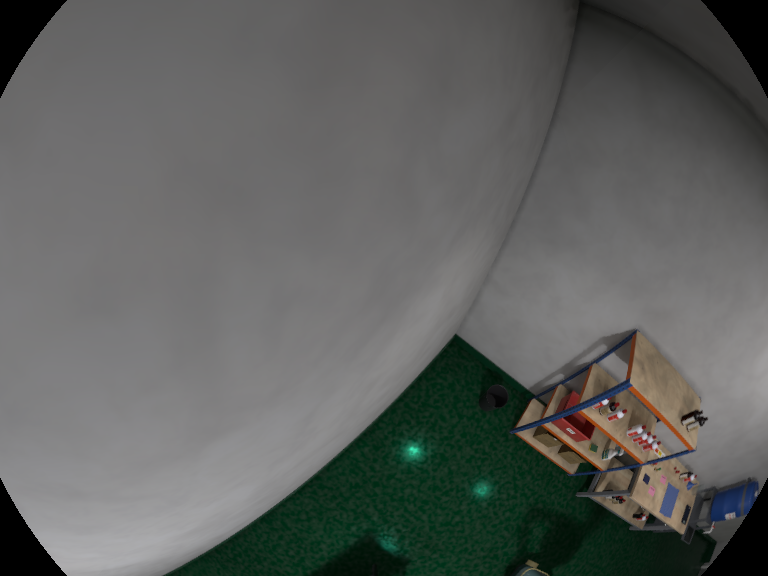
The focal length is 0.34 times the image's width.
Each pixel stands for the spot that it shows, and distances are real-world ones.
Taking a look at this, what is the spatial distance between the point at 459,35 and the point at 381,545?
2.963 m

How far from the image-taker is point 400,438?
215.7 centimetres

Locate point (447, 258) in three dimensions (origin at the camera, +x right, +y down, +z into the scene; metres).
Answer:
(0.212, -0.098, 0.840)

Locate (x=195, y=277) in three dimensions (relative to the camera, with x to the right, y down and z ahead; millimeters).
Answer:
(-197, -11, 220)

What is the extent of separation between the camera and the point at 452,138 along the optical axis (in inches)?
16.79

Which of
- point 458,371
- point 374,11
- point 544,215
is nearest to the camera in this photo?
point 374,11

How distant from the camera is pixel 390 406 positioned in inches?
89.03

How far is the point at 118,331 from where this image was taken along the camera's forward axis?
0.161 m

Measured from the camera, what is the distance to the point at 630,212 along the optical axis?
2.848ft

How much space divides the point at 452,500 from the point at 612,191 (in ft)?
8.770

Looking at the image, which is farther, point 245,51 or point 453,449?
point 453,449

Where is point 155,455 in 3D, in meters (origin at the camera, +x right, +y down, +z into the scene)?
(-0.419, 0.307, 0.266)

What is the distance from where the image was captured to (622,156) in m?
0.753

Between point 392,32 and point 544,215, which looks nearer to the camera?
point 392,32

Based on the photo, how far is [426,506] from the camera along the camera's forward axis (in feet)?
5.701

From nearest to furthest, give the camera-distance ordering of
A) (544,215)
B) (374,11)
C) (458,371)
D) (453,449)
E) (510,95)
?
(374,11) < (510,95) < (544,215) < (453,449) < (458,371)

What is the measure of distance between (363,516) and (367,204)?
8.314ft

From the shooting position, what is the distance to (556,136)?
0.970m

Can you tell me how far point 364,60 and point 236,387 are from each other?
510 millimetres

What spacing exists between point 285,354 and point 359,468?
2.165 meters

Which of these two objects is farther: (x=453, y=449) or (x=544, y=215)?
(x=453, y=449)

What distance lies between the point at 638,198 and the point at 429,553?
3.056 meters

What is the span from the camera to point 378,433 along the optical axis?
2183mm
